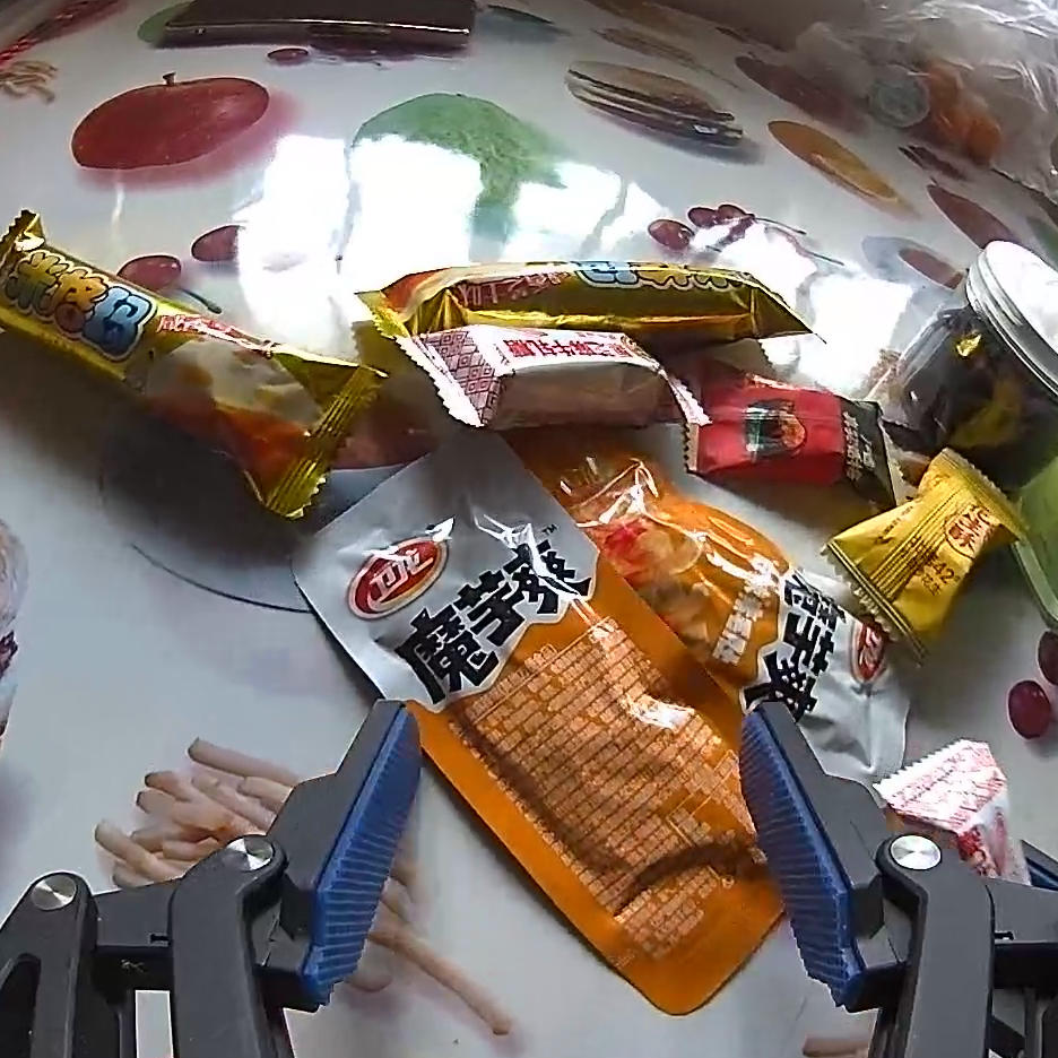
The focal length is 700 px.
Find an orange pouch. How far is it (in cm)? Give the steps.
Location: (563, 708)
Endpoints: (468, 804), (669, 630)
Size in the image = √((669 - 468)² + (804 - 630)²) = 266 px
Real size ≈ 5.3 cm
Depth = focal length × real size / size in the image = 700 × 5.3 / 266 = 13.9 cm
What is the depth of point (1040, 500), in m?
0.185
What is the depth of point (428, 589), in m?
0.135
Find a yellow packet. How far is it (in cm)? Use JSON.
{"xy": [274, 406], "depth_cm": 13.2}
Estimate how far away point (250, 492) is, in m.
0.140
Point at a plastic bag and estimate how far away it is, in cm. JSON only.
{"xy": [959, 54], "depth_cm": 34.6}
